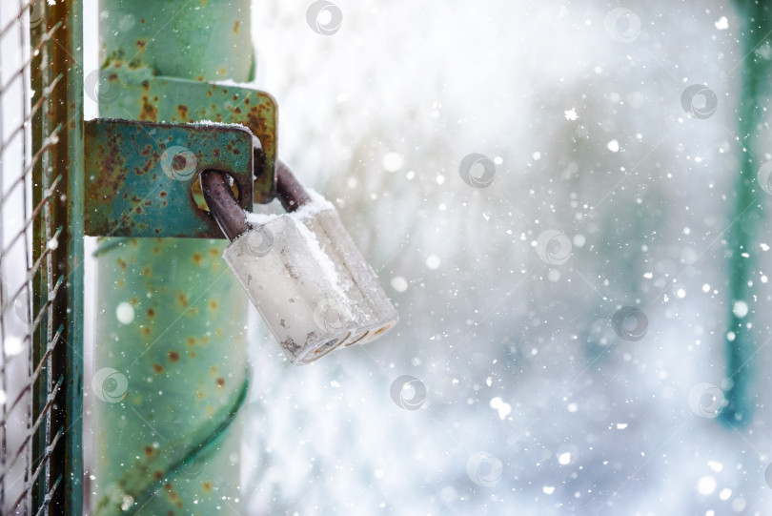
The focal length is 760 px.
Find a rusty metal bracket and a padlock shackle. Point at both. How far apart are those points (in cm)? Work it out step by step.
Rusty metal bracket: at (193, 109), depth ~ 29.3 cm
Padlock shackle: at (223, 204), depth ~ 25.9 cm
Gap across the image ~ 4.4 cm
Depth gap = 29.3 - 25.9 = 3.4 cm
Distance = sqrt(gap across the image**2 + depth gap**2) = sqrt(4.4**2 + 3.4**2) = 5.6 cm
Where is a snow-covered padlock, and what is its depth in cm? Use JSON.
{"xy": [300, 271], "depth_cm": 24.6}
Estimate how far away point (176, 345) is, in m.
0.305
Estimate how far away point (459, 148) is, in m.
0.401
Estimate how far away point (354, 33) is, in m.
0.378
